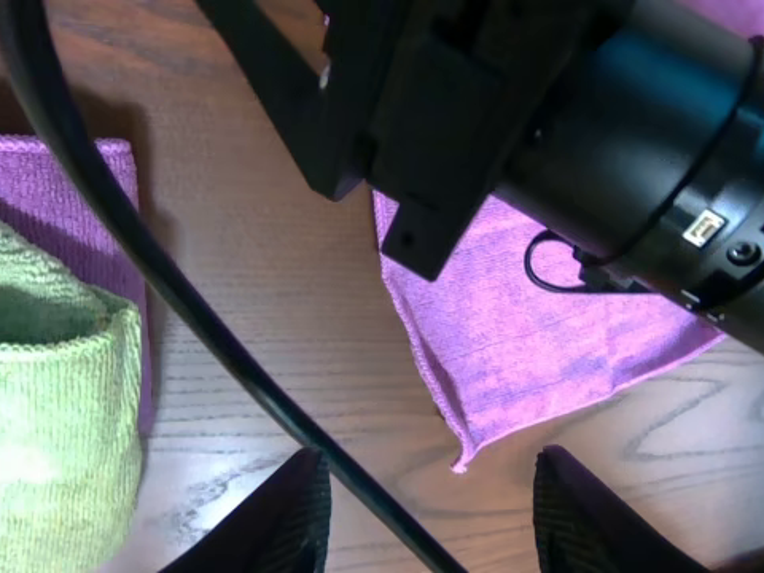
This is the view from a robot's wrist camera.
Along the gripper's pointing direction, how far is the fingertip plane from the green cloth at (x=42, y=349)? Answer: 58 millimeters more.
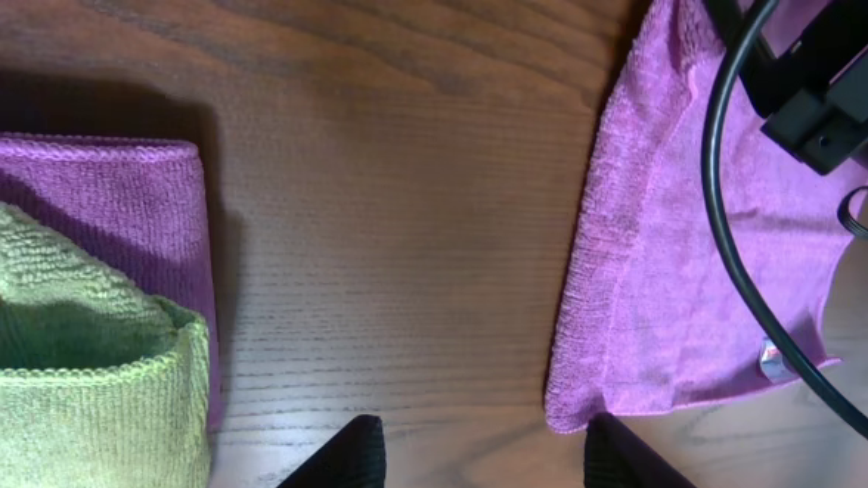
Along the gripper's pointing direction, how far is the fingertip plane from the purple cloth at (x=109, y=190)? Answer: 75 millimeters more.
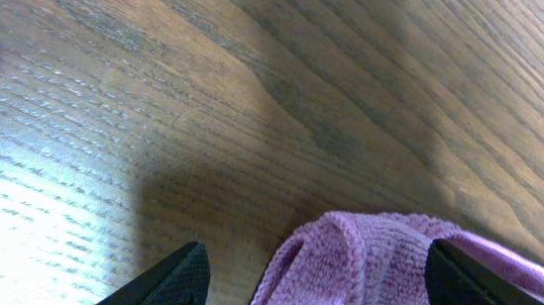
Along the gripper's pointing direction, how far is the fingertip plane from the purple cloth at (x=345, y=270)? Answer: 8 millimeters more.
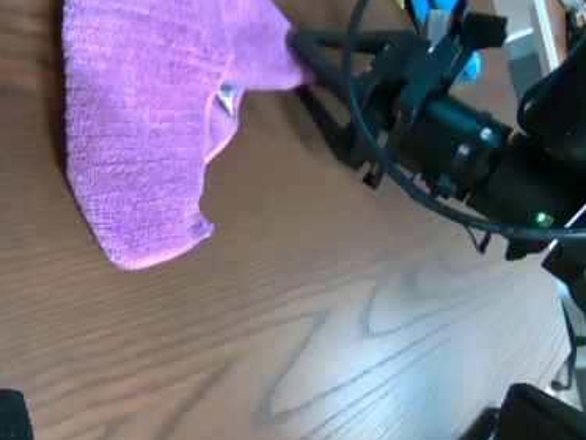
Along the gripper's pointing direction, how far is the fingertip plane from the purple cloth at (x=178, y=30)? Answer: 235 millimeters more.
